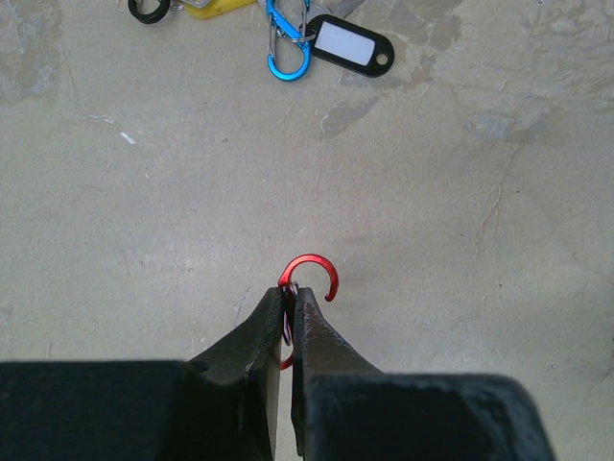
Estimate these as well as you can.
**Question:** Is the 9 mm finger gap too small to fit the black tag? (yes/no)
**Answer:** Yes

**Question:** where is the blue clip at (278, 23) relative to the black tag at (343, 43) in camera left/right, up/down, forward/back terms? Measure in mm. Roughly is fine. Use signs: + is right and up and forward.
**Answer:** [-34, 9, -4]

